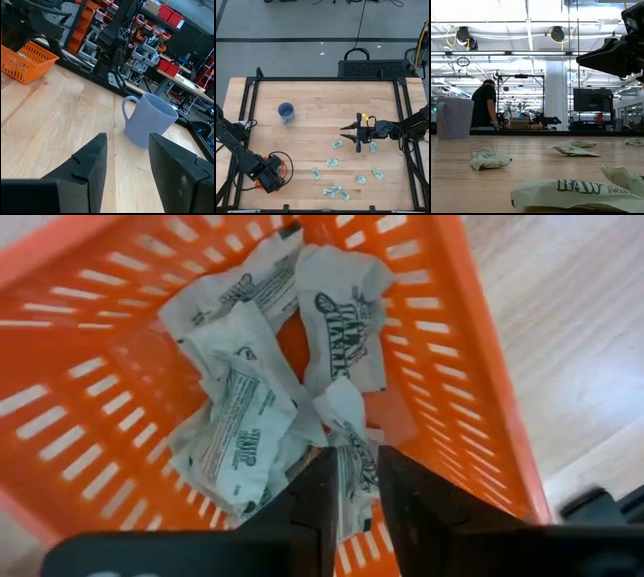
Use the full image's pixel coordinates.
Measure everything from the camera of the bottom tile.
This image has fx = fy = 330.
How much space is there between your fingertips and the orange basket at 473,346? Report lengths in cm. 5.3 cm.
